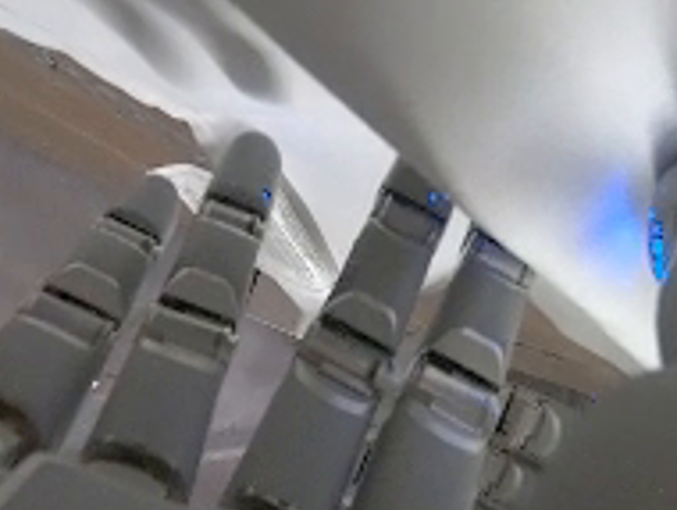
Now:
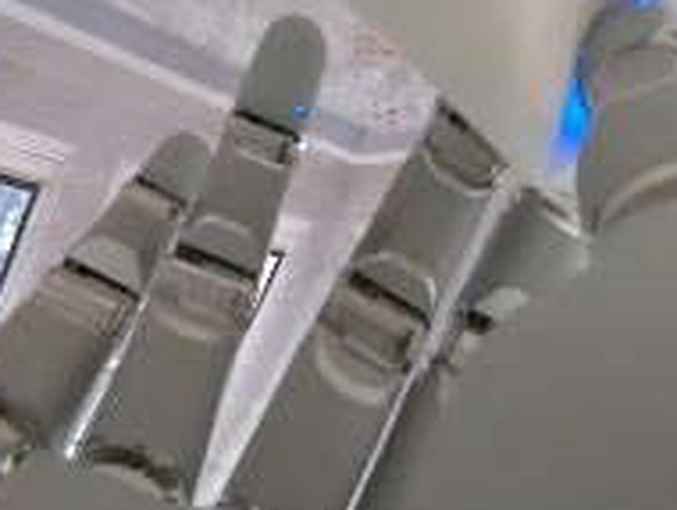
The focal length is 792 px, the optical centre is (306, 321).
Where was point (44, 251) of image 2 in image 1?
out of view
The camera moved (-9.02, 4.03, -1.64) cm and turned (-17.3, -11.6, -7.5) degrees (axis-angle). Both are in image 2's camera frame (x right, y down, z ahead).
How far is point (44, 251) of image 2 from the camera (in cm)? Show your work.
Same point in image 1: out of view, so can't triangulate
Estimated depth ~ 56.3 cm
